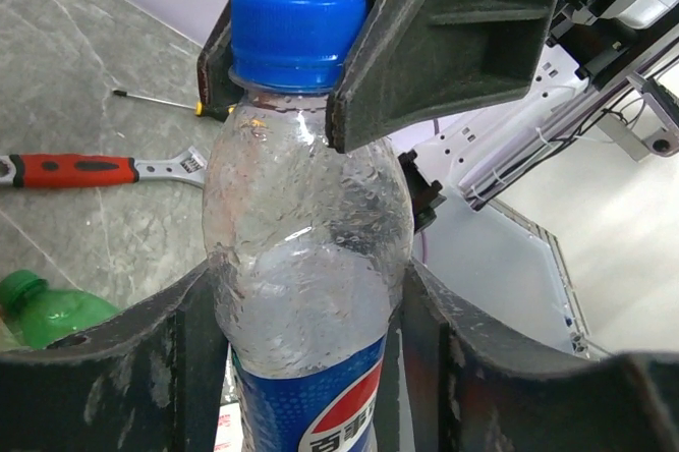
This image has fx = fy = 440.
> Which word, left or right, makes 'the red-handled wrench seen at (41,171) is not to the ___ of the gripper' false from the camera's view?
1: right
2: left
2
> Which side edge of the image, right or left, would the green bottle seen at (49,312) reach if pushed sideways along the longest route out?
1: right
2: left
1
